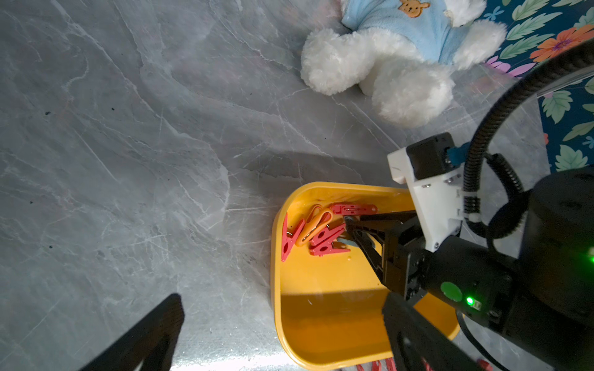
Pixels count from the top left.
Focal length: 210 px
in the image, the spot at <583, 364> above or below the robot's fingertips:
below
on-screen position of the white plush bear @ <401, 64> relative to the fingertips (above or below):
above
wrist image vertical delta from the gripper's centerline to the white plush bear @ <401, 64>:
up 3.8 inches
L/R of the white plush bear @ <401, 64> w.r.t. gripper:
right
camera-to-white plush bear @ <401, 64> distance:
8.8 inches
